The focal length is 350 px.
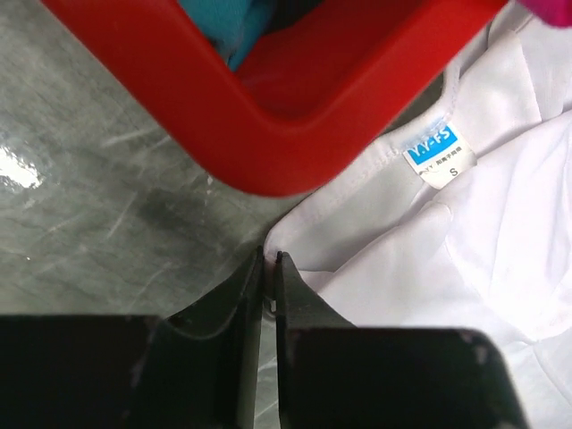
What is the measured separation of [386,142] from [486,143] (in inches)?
2.39

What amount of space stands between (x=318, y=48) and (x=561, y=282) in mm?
263

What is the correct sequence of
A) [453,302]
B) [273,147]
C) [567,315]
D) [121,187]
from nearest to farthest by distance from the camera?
1. [273,147]
2. [121,187]
3. [453,302]
4. [567,315]

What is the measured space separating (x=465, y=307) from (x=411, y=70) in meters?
0.19

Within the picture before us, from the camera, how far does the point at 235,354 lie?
6.5cm

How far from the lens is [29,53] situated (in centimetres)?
10.3

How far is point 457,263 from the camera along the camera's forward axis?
0.634ft

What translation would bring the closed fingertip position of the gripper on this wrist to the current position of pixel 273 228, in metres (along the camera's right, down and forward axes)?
(0.001, -0.013, 0.007)

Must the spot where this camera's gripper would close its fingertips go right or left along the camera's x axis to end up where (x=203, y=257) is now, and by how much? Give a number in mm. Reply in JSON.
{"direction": "left", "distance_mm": 29}

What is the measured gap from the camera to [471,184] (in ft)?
0.60

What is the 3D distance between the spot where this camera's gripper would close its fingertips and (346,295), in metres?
0.05

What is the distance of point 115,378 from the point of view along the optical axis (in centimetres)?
3.0

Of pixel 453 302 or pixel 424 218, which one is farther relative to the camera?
pixel 453 302

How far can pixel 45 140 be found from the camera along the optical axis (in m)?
0.11

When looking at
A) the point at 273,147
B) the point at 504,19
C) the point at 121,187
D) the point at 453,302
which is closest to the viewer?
the point at 273,147

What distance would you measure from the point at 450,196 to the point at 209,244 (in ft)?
0.40

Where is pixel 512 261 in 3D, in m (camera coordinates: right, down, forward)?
(0.142, 0.028, 0.216)

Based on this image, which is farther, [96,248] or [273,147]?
[96,248]

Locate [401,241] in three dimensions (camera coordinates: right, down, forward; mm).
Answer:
(58, 12, 173)

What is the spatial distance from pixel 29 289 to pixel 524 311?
0.918ft

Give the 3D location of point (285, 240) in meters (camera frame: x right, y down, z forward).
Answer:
(0.000, 0.011, 0.159)

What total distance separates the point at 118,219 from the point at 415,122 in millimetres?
131

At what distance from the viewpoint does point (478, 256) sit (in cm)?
20.0

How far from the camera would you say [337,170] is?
0.228 feet

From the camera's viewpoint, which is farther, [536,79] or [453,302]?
[453,302]

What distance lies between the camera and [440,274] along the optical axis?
0.629 ft

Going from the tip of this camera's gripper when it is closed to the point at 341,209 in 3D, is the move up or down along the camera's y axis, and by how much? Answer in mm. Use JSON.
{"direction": "up", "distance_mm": 21}
